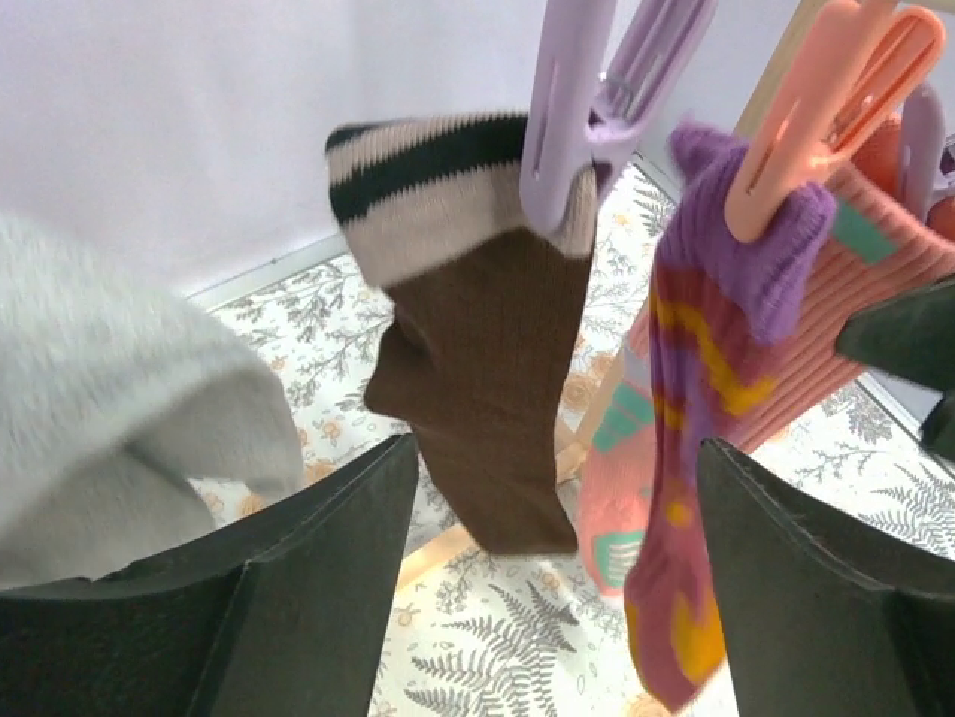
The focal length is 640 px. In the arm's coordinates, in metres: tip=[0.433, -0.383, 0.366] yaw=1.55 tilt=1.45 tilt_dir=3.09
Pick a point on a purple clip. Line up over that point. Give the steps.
Purple clip: at (584, 135)
Where the gripper would land: (452, 664)
Gap right in the image ≈ -0.006 m, after correcting for the viewing angle (in raw pixels, the point is right of the landing spot)
Gap up in the image ≈ 0.043 m
Image right, in the arm's axes = (cos(yaw), sin(yaw)) = (cos(1.55), sin(1.55)) = (0.021, 1.000)
Image up, in the arm's axes = (-sin(yaw), cos(yaw)) = (-1.000, 0.021)
Move = gap right · image right + gap up · image up = -0.006 · (0.021, 1.000) + 0.043 · (-1.000, 0.021) = (-0.043, -0.005) m
Target = tip + move = (0.433, -0.383) + (-0.043, -0.005) = (0.390, -0.388) m
Distance to move = √((-0.043)² + (-0.005)²) = 0.043 m
Lined up before the move (within 0.02 m)? 0.043 ≥ 0.02, so no
